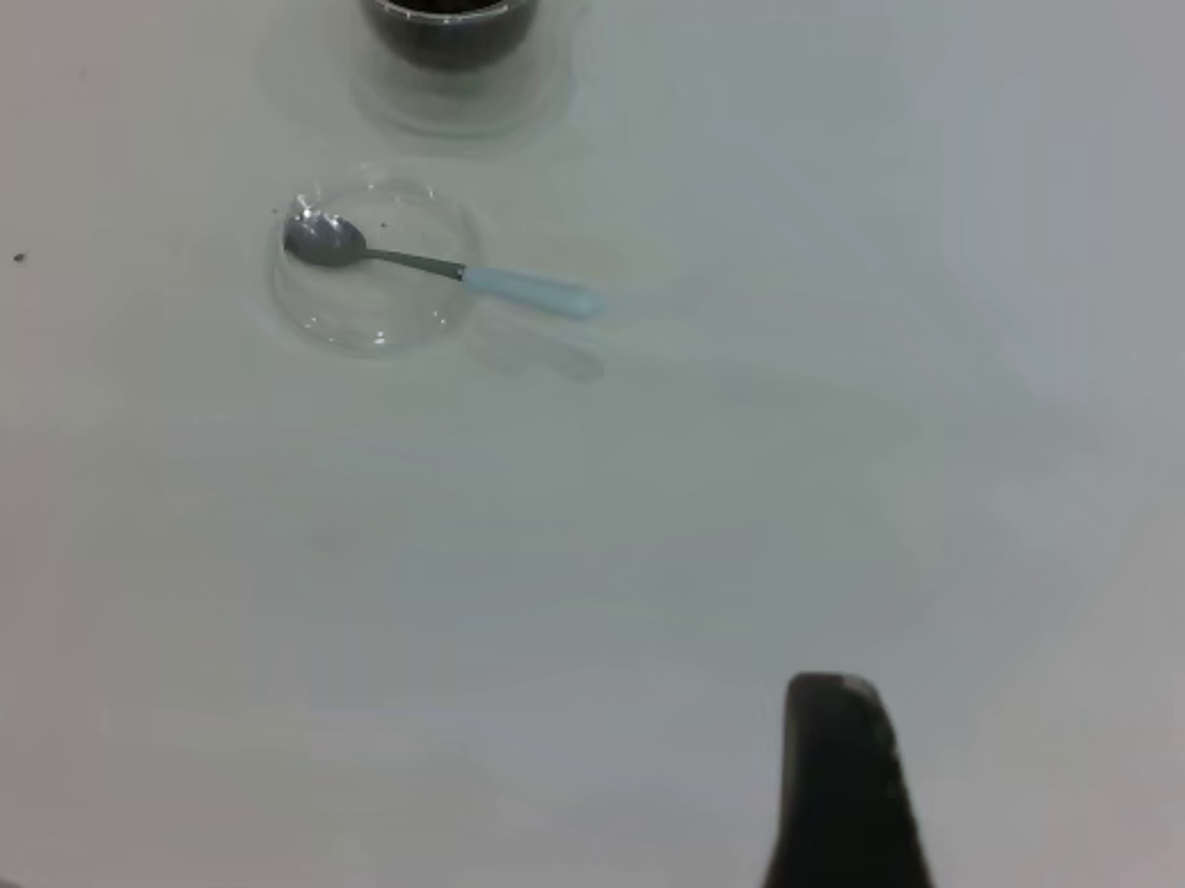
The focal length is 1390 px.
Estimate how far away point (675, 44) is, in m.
0.630
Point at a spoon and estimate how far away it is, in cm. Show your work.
Position in the image: (316, 239)
Opposite edges: (284, 230), (593, 314)
Span in the image = sqrt((593 - 284)^2 + (314 - 230)^2) = 320 px
Real span ≈ 13.0 cm
Depth = focal length * real span / span in the image = 1390 * 13.0 / 320 = 56.5 cm
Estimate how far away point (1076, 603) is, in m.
0.498
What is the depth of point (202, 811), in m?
0.447
